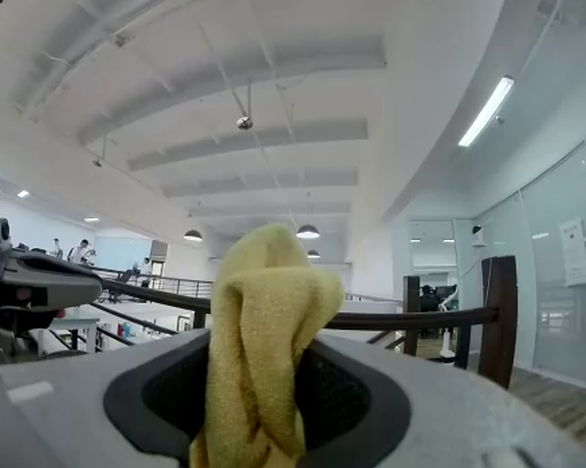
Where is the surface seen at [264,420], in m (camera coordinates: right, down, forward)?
(-0.010, 0.089, 0.076)

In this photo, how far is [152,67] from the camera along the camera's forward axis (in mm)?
1841

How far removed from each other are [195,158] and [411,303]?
4.445 metres

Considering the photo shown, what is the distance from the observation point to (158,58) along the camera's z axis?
5.752 feet

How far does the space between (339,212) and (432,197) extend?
8.858ft

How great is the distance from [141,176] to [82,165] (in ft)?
4.982

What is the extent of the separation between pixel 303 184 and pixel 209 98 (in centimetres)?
283.4

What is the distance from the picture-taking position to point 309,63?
6.710 feet

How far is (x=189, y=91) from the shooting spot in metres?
2.277

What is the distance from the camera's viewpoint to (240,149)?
3.617m

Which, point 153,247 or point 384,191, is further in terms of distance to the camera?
point 153,247

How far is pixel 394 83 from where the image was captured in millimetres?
1857

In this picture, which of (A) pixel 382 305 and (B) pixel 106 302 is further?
(B) pixel 106 302

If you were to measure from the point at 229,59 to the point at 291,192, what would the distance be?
3.392 meters

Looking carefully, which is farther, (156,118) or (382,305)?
(156,118)

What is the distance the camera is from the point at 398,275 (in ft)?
10.488

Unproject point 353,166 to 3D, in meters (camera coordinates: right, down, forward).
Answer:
(1.347, -1.459, 4.338)

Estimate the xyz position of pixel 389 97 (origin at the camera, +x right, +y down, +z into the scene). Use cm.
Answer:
(120.1, -161.0, 209.6)

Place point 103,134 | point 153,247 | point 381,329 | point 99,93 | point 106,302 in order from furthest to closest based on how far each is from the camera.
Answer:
point 153,247 → point 106,302 → point 103,134 → point 99,93 → point 381,329

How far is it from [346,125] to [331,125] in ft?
0.847

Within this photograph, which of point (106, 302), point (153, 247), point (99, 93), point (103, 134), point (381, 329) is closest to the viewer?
point (381, 329)

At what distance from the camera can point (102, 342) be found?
11.966ft

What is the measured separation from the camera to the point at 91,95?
189.0 centimetres
